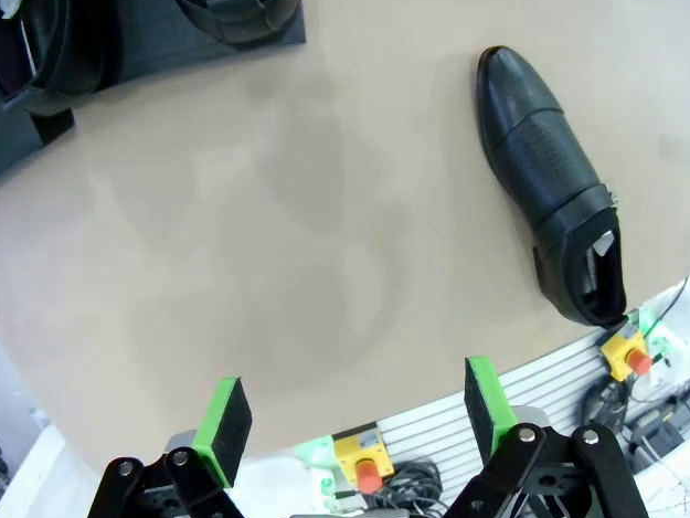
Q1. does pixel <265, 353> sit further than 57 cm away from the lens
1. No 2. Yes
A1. 1

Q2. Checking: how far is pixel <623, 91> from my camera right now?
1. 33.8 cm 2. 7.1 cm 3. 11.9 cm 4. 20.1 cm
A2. 1

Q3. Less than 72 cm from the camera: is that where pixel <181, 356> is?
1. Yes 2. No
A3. 1

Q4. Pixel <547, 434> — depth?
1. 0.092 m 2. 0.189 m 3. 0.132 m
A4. 1

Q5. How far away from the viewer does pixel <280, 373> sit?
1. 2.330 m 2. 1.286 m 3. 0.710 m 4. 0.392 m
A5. 4

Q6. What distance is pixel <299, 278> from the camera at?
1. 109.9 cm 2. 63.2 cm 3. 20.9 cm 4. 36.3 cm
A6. 4

